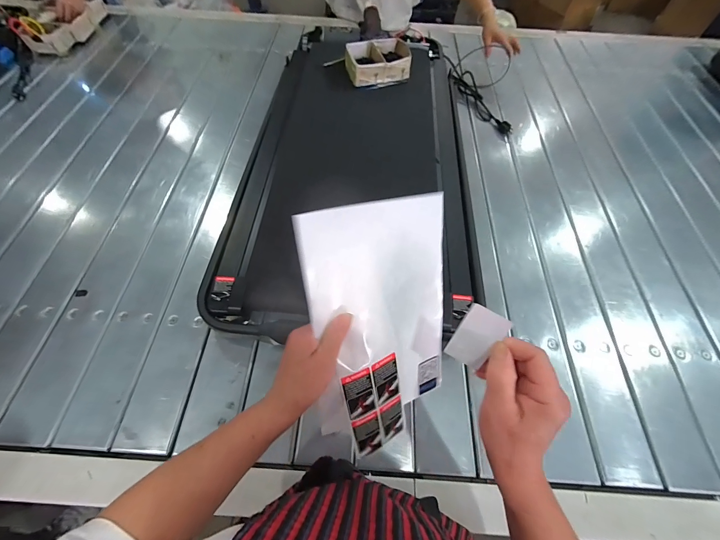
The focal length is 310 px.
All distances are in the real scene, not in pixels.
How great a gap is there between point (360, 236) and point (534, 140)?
35.09 inches

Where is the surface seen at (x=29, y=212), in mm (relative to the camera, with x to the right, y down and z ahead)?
(-819, -143, 776)

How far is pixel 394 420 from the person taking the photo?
0.40m

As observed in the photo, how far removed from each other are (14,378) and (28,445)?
13.9 cm

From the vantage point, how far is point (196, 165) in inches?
34.77

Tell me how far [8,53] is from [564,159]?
1.97 m

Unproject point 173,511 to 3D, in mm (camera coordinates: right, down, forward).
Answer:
(-157, 203, 262)

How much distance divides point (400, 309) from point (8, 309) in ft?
2.69

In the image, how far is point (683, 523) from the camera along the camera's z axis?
46.7cm

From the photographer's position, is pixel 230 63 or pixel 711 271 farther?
pixel 230 63

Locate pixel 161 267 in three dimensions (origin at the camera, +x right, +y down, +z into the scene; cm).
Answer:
(-44.4, -0.6, 69.9)

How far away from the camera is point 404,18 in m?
1.32

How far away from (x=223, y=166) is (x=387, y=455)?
0.83 m

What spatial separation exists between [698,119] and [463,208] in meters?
1.19

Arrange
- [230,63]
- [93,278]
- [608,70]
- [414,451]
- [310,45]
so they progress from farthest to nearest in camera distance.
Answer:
1. [608,70]
2. [230,63]
3. [310,45]
4. [93,278]
5. [414,451]

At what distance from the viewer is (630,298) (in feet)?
2.21

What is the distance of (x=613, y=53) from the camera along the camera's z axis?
129.5 cm

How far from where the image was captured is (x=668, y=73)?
120.9 centimetres

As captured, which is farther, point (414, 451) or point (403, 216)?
point (414, 451)

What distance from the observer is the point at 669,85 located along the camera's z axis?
3.995ft

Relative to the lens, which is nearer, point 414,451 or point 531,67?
point 414,451

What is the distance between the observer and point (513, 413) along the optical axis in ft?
0.79

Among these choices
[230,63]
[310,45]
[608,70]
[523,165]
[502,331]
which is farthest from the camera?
[608,70]
